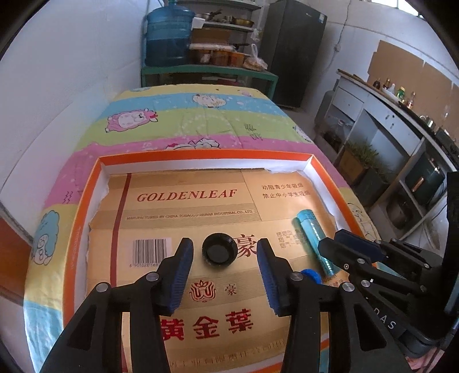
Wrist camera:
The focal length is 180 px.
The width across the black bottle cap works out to 3.0 centimeters.
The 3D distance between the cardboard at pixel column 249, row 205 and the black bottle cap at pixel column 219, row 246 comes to 6.8 centimeters.
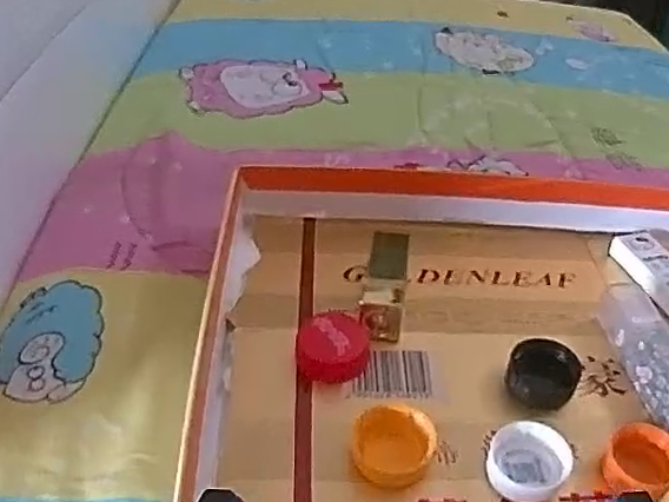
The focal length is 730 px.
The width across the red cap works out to 2.9 centimeters.
